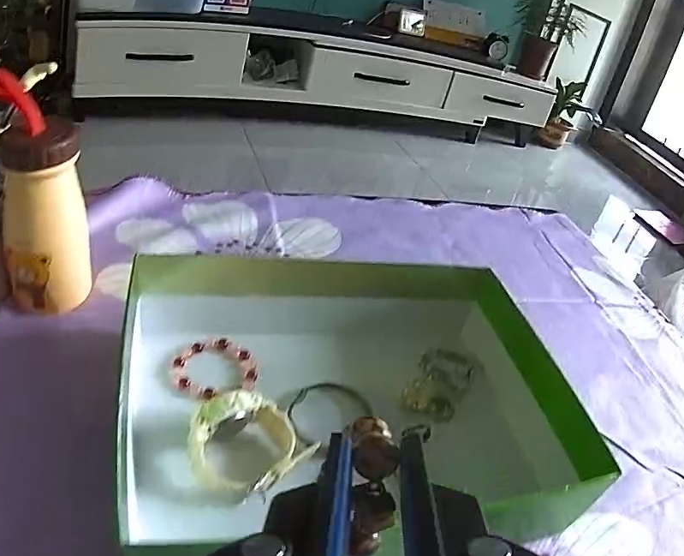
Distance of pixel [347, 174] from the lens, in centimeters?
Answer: roughly 171.7 cm
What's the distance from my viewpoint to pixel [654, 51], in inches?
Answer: roughly 97.7 in
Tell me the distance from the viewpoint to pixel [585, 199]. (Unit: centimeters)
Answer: roughly 213.3 cm
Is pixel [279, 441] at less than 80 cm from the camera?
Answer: yes
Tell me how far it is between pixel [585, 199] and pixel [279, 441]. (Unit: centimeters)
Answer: roughly 217.9 cm
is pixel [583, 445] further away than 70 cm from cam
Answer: no
